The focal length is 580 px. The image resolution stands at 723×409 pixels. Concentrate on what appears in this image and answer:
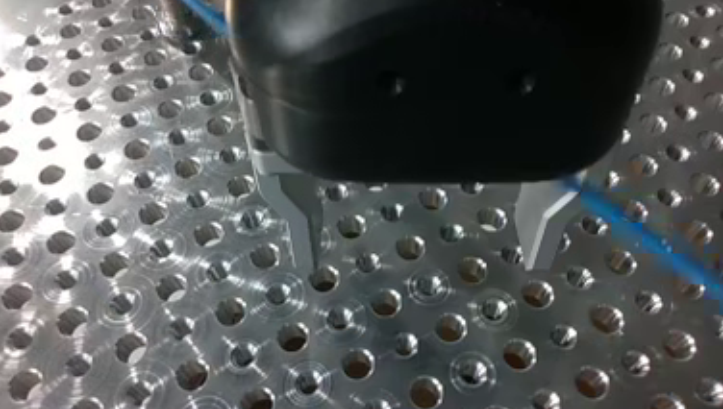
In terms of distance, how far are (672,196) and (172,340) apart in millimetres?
162

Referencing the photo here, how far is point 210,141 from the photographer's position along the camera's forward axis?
207mm

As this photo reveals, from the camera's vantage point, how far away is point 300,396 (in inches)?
6.17

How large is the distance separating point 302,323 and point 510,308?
0.061 m

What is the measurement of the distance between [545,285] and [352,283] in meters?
0.057

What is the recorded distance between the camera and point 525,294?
171 mm

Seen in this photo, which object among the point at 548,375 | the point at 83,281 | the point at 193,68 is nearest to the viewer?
the point at 548,375

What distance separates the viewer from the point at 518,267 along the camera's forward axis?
175 millimetres

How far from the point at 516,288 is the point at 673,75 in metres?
0.112

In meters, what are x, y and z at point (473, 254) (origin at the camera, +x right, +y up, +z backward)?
(0.035, -0.015, -0.179)

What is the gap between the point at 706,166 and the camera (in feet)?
0.640

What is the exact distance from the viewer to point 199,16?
23.6cm

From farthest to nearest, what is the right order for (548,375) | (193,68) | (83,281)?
(193,68)
(83,281)
(548,375)

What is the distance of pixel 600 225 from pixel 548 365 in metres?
0.052

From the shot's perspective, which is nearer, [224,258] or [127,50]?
[224,258]

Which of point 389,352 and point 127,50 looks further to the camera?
point 127,50

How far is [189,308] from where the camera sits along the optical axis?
0.172 m

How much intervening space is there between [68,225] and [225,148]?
5.5 centimetres

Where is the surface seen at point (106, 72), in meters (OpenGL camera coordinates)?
(-0.096, 0.050, -0.227)

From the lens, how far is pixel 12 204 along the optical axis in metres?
0.195

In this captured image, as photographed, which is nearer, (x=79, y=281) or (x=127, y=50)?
(x=79, y=281)

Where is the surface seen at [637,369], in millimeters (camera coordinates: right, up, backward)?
(76, -46, -158)

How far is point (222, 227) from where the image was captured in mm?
187
